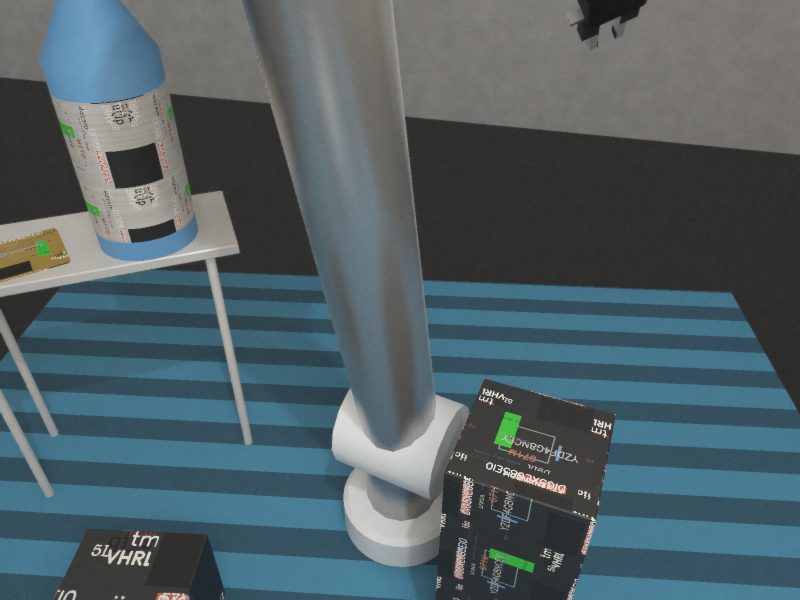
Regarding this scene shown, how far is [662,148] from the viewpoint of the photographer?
10.514ft

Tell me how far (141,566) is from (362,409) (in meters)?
0.17

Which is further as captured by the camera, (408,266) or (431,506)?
(431,506)

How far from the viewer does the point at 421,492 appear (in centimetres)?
44.5

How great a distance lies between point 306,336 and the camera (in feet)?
2.35

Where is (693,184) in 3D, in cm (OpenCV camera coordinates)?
(130.5, -51.4, 290.4)

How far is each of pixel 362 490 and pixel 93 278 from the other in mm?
254

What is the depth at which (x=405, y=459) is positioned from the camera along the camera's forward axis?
0.44m

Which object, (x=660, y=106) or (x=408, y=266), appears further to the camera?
(x=660, y=106)

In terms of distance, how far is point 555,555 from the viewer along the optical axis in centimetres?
33.6

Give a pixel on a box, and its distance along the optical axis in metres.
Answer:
(521,496), 0.320 metres

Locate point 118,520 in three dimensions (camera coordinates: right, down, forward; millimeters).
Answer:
(-230, 180, 534)

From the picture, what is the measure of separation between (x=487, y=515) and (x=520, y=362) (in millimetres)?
359

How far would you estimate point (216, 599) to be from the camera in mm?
463

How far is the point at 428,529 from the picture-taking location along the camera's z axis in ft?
1.60

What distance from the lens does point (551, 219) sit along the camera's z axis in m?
2.66

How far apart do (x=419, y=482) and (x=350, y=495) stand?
96mm

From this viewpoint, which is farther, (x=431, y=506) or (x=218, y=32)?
(x=218, y=32)
